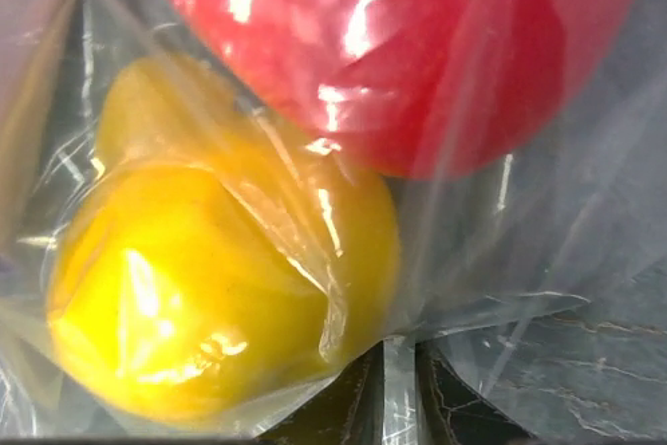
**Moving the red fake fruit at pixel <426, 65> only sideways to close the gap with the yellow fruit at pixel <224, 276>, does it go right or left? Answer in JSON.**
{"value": "left"}

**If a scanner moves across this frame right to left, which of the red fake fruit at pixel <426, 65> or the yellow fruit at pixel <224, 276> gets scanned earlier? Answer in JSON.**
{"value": "the red fake fruit"}

